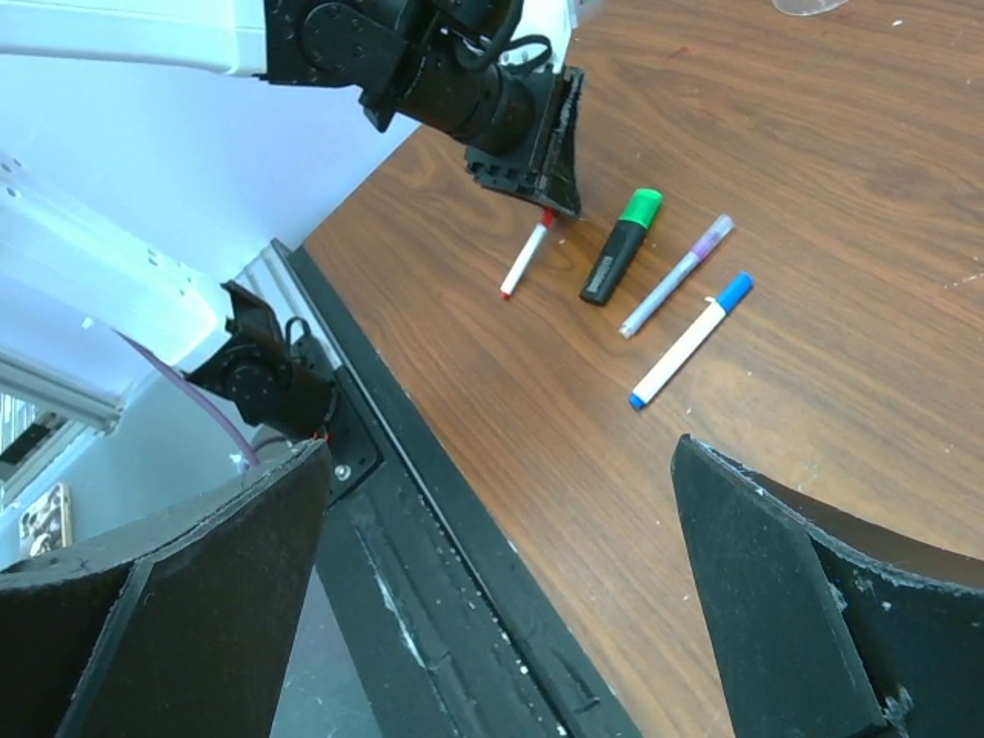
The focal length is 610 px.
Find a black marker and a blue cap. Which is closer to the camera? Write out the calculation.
Black marker: pixel (626, 237), depth ≈ 48.3 cm
Blue cap: pixel (740, 288), depth ≈ 42.5 cm
Compare the depths: 42.5 < 48.3
Answer: blue cap
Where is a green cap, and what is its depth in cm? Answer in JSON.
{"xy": [643, 206], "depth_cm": 48.7}
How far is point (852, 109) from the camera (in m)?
0.45
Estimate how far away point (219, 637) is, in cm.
9.2
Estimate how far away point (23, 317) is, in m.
0.66
